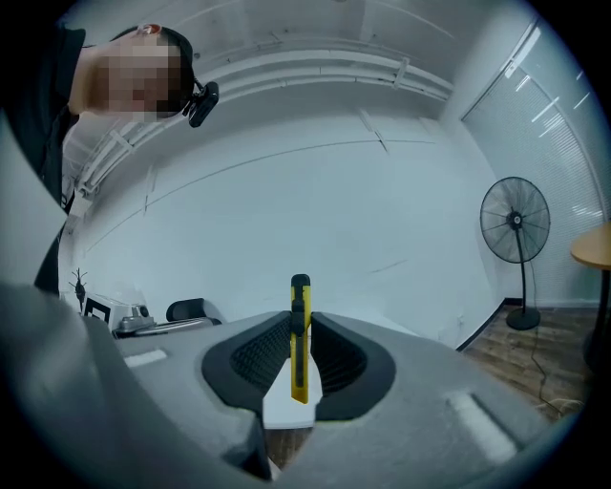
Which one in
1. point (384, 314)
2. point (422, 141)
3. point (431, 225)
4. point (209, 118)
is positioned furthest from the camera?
point (209, 118)

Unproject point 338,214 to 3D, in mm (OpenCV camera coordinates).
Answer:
(245, -187, 982)

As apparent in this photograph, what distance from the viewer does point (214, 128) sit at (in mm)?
1275

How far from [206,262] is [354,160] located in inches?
55.75

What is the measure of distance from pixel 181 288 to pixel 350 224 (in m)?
1.373

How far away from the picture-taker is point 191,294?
2.959 ft

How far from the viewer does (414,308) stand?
2.644ft

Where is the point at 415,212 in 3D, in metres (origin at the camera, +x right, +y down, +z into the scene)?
(0.886, -0.226, 0.961)

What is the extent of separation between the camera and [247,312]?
2.857 ft

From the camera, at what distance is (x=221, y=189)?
106.6 cm

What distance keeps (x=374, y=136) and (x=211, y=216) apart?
1653 millimetres

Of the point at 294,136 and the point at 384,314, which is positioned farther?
the point at 294,136

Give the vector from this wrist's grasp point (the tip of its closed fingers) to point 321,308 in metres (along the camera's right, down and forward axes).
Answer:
(0.120, 0.367, 0.749)

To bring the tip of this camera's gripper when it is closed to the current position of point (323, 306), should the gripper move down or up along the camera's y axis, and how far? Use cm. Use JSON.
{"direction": "down", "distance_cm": 35.5}

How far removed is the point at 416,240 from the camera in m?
0.912

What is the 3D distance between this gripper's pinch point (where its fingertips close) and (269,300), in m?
0.869

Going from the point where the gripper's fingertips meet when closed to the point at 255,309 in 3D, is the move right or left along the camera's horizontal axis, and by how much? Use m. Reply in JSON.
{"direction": "left", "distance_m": 0.308}

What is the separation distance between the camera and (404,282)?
0.853 meters

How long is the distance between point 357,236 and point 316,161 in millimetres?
681

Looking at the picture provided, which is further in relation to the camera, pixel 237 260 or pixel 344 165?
pixel 344 165

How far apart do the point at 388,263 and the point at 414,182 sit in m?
0.773

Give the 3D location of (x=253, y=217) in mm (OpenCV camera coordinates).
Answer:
(-359, -172, 1003)

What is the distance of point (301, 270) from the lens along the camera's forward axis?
35.96 inches

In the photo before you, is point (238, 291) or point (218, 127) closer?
point (238, 291)

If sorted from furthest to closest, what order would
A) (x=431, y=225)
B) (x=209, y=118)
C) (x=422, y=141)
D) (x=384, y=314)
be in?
(x=209, y=118), (x=422, y=141), (x=431, y=225), (x=384, y=314)

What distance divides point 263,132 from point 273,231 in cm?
104.9

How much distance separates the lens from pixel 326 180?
3.431 feet
